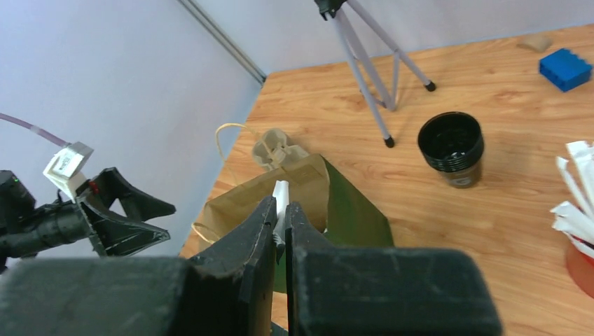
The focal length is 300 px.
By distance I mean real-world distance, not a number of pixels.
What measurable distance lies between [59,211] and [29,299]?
1.549ft

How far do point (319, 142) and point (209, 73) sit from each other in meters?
0.466

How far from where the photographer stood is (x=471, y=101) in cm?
59.7

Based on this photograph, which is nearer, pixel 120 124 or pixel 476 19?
pixel 476 19

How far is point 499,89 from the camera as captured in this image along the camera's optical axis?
576mm

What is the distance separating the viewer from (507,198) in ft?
1.585

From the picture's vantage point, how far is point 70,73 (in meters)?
0.721

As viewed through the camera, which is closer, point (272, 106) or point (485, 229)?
point (485, 229)

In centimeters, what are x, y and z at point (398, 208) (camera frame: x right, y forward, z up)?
(20.2, 58.2, -8.1)

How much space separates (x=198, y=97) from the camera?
38.25 inches

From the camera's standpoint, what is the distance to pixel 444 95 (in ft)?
2.093

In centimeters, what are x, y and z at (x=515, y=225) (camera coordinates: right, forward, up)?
(34.2, 46.1, -9.2)

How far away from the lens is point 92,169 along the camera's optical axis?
0.778 metres

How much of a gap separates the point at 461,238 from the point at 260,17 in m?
0.757

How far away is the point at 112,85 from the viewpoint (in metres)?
0.789

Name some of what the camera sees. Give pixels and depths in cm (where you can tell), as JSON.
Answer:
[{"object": "straw", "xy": [281, 192]}, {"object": "bag", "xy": [357, 217], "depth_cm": 43.3}]

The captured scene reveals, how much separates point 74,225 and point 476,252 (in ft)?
1.939

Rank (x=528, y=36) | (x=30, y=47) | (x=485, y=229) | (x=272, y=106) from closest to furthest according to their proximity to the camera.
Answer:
(x=485, y=229) < (x=528, y=36) < (x=30, y=47) < (x=272, y=106)
